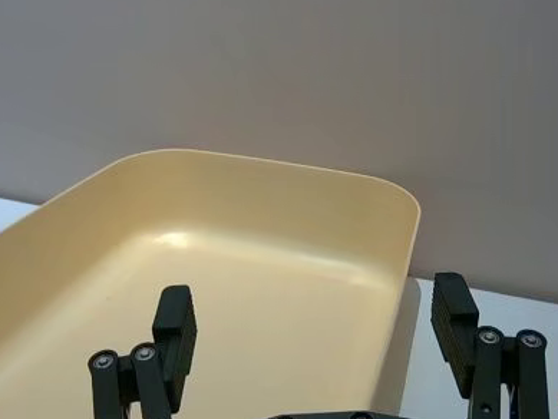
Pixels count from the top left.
Q1. Estimate the distance that separates the spot at (333, 266) and the spot at (213, 322). [cm]
A1. About 10.3 cm, straight-line.

Q2. Estimate the distance that separates the spot at (230, 112) and the spot at (485, 26). [cm]
A2. About 19.5 cm, straight-line.

Q3. Estimate the distance that separates the spot at (385, 167) and the spot at (299, 363). [cm]
A3. About 15.1 cm, straight-line.

Q4. Which is at less depth: the spot at (299, 363) or the spot at (182, 303)?
A4. That's the spot at (182, 303).

Q5. Does the spot at (485, 26) appear closer to the camera than the spot at (213, 322) in this picture? True or false?
A5. True

Q6. The spot at (230, 112) is how far from the camera? [cm]
A6. Looks like 43.5 cm.

